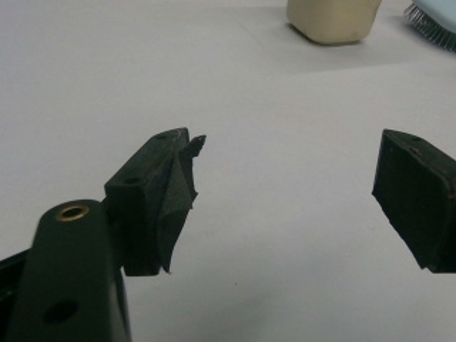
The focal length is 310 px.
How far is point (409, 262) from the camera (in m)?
0.153
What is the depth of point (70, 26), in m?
0.293
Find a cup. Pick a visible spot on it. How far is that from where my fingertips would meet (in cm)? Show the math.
Where the fingertips would meet: at (283, 157), depth ≈ 10.8 cm
Cup: at (332, 17), depth ≈ 30.8 cm
Ahead = object depth − fingertip depth = 30.8 − 10.8 = 20.0 cm
Right of the fingertips ≈ 5.8 cm
Down from the fingertips ≈ -14.9 cm
Total distance = √(ahead² + right² + down²) = √(20.0² + 5.8² + (-14.9)²) = 25.6 cm
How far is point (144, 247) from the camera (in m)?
0.079
